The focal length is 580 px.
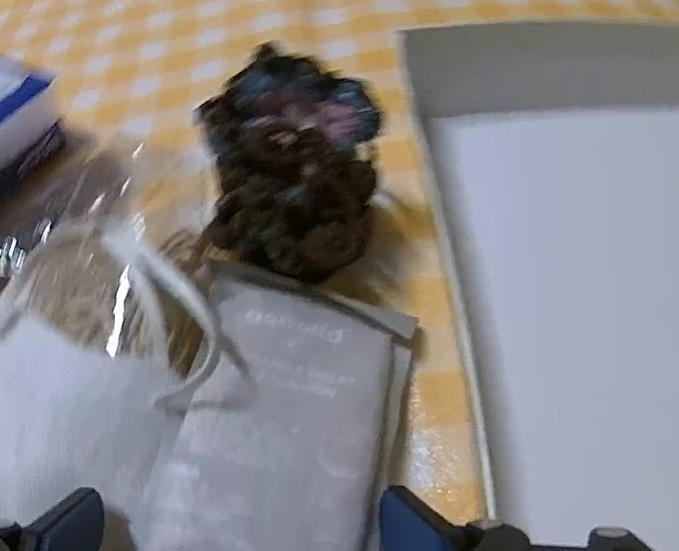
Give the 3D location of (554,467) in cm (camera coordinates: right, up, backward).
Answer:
(7.3, -6.0, -17.4)

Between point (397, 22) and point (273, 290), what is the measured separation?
0.219 meters

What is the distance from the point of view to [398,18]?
32.7cm

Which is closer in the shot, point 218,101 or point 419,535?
point 419,535

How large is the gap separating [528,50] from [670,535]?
0.661 ft

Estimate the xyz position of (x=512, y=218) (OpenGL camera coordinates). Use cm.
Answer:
(7.1, 2.4, -23.0)

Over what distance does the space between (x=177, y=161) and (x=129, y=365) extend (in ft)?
0.499

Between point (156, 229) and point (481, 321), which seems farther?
point (156, 229)

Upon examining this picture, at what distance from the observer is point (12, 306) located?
16.9 cm

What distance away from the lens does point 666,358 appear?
0.189 metres

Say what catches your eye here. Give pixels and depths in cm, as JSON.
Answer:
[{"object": "grey packet", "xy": [279, 437], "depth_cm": 15.1}, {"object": "white open box", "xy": [659, 297], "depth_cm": 20.3}, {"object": "white folded cloth", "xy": [31, 406], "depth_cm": 14.5}]

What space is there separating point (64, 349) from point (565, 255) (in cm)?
18.5

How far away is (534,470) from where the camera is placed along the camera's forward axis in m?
0.174

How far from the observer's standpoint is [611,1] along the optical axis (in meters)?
0.324

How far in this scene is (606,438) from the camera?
6.97 inches

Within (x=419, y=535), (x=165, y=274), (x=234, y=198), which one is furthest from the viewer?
(x=234, y=198)

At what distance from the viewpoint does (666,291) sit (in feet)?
0.670

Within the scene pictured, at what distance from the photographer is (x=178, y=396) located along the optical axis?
15.0 cm
